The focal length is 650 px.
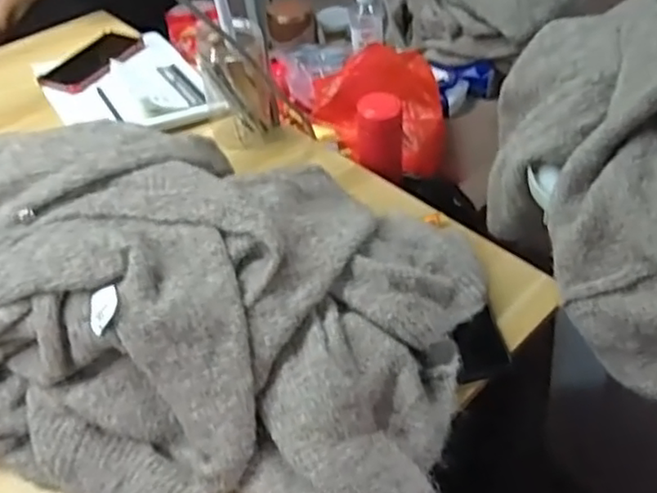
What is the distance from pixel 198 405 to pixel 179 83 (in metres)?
0.60

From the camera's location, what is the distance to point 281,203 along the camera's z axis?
64.9 centimetres

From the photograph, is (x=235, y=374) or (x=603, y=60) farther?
(x=603, y=60)

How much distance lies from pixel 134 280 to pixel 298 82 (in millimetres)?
584

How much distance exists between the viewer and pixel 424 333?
606 millimetres

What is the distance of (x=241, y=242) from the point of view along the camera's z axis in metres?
0.61

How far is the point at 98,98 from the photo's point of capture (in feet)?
3.33

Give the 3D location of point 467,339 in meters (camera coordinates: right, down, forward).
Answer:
(0.138, 0.092, 0.633)

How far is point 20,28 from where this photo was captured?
1325mm

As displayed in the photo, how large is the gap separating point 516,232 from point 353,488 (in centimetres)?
38.0

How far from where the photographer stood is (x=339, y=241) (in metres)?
0.63

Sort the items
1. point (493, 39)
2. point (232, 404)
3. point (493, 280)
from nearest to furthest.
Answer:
point (232, 404) < point (493, 280) < point (493, 39)

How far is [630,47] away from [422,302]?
356 mm

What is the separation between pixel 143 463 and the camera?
572mm

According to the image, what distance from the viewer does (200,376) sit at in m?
0.56

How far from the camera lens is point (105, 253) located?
59.2 centimetres

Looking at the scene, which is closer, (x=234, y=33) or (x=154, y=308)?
(x=154, y=308)

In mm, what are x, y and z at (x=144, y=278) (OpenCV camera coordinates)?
(-154, 27, 580)

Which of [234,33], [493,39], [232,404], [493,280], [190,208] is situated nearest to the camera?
[232,404]

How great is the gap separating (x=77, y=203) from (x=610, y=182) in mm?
508

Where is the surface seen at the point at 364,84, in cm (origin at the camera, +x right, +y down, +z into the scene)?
(6.1, -25.9, 104.8)

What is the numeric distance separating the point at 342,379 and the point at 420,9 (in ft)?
3.03

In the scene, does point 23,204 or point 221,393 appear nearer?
point 221,393
